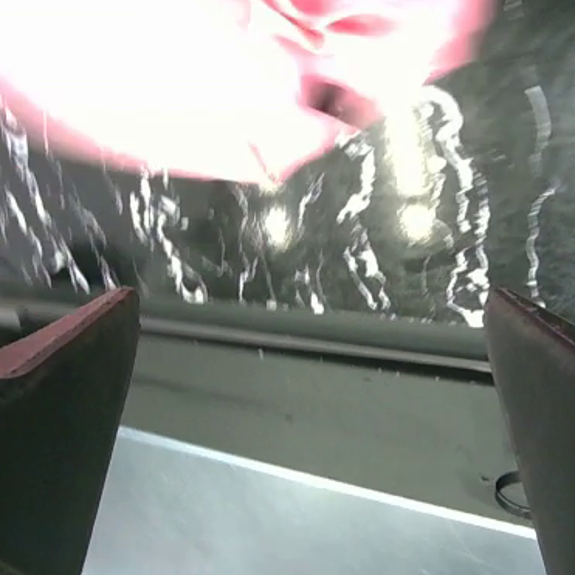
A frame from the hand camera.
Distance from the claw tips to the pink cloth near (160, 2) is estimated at 261 millimetres.
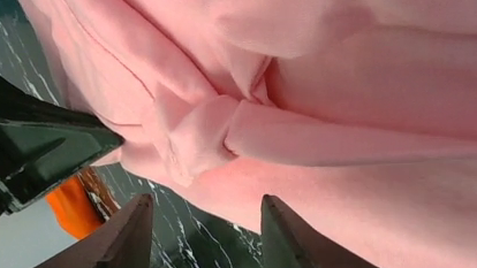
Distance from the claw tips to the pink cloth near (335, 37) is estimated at 66 millimetres.
